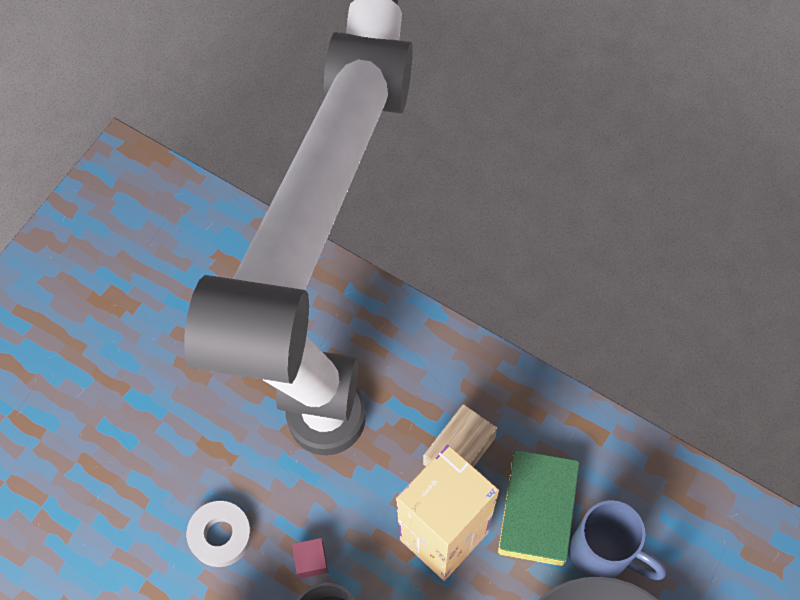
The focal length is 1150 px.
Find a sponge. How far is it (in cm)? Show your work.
Location: (539, 507)
Edge pixels: (531, 559), (547, 455)
Apparent size = √((547 - 531)² + (559 - 455)²) = 105 px
True size ≈ 11.7 cm
Distance from the camera = focal length · true size / apparent size = 1150 · 11.7 / 105 = 128.1 cm
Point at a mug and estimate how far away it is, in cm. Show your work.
Location: (612, 542)
Edge pixels: (617, 575), (620, 502)
Apparent size = √((620 - 617)² + (575 - 502)²) = 73 px
True size ≈ 8.0 cm
Distance from the camera = focal length · true size / apparent size = 1150 · 8.0 / 73 = 126.0 cm
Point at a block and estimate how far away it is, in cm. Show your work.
Location: (464, 436)
Edge pixels: (442, 432), (478, 459)
Apparent size = √((478 - 442)² + (459 - 432)²) = 45 px
True size ≈ 5.1 cm
Distance from the camera = focal length · true size / apparent size = 1150 · 5.1 / 45 = 130.3 cm
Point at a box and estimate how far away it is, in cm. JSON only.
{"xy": [446, 511], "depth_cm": 108.4}
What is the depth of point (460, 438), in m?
1.28
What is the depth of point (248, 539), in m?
1.26
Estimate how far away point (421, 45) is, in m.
2.65
